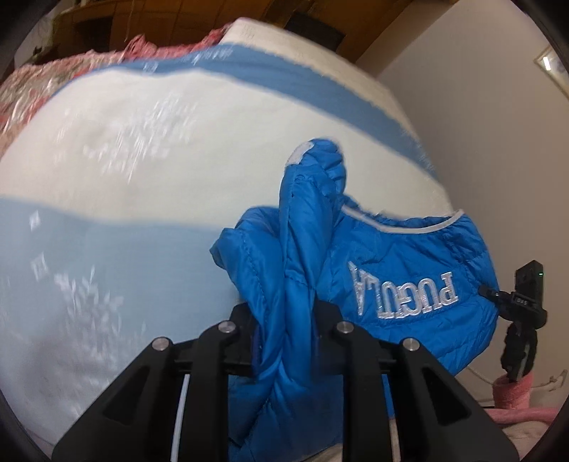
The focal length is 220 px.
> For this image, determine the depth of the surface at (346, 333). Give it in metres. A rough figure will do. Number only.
0.07
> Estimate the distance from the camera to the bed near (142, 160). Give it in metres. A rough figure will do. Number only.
0.24
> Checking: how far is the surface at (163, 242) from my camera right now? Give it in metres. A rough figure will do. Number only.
0.22
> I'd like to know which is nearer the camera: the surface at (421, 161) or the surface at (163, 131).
surface at (163, 131)
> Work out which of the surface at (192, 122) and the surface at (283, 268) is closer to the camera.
surface at (283, 268)
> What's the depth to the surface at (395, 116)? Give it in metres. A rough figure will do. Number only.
0.79
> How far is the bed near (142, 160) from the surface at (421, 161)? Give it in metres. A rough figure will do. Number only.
0.88
